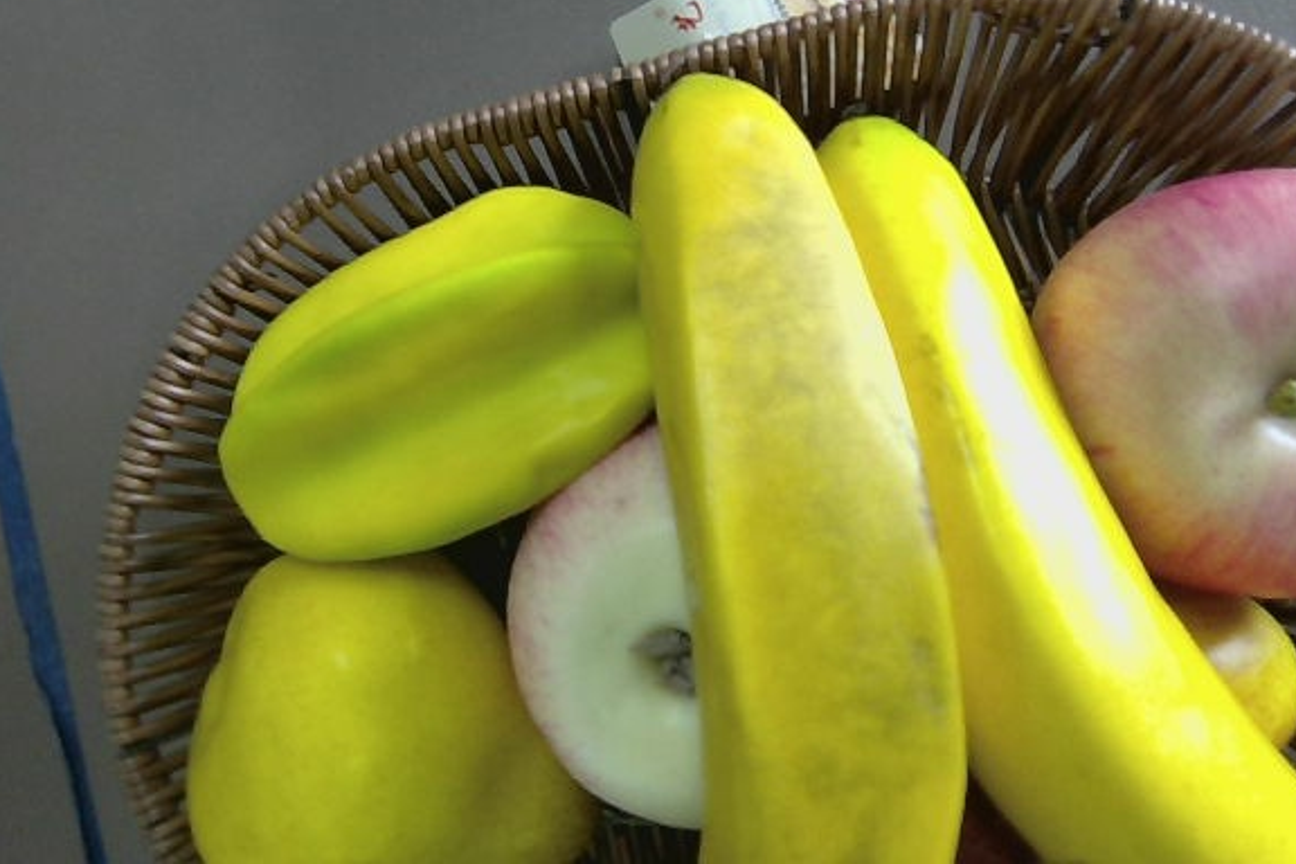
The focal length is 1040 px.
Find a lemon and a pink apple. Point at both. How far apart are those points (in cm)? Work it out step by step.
Lemon: at (367, 734), depth ≈ 19.5 cm
Pink apple: at (1182, 313), depth ≈ 18.0 cm
Difference in the image plane ≈ 16.5 cm
Depth difference = 19.5 - 18.0 = 1.5 cm
Total distance = √(difference in the image plane² + depth difference²) = √(16.5² + 1.5²) = 16.6 cm
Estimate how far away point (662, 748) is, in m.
0.187
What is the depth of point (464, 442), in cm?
20.2
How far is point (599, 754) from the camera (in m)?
0.191
